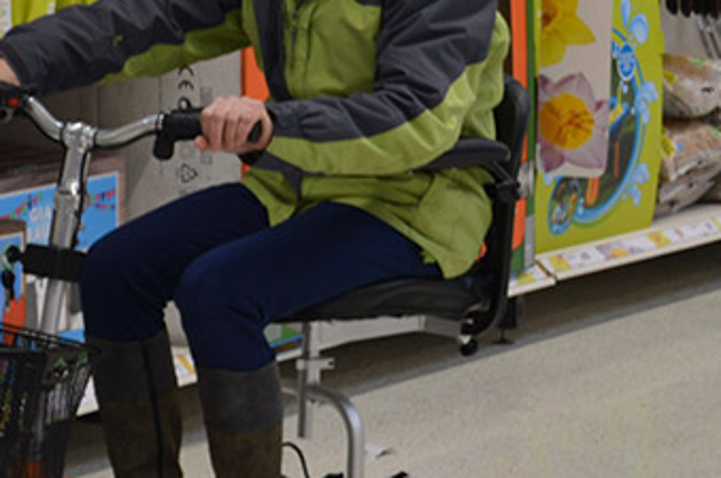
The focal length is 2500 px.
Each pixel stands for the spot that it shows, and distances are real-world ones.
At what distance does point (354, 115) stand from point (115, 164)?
158 centimetres

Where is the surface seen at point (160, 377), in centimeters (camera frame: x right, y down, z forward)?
(-28, 19, 347)

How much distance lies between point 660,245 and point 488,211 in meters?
2.35

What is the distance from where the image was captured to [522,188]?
358 cm

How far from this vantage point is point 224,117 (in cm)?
304

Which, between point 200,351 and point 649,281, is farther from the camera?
point 649,281

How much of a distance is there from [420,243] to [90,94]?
4.98ft

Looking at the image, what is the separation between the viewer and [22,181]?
4548 mm

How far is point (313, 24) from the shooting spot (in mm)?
3461

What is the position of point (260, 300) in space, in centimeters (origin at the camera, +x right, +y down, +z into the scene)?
(-13, 8, 334)

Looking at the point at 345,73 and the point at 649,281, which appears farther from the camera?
the point at 649,281

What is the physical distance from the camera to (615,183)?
577 centimetres

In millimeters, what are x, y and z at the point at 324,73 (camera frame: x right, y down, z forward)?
(-50, -229, 3447)

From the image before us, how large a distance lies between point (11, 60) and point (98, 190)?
127 centimetres

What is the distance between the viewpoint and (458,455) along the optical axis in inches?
182

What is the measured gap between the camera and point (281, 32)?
11.6 feet

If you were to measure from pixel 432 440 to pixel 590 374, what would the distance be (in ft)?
2.05

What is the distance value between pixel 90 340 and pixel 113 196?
4.00 feet

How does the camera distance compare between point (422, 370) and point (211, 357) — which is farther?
point (422, 370)

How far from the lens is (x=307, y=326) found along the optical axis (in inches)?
140

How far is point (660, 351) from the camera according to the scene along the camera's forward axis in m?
5.43
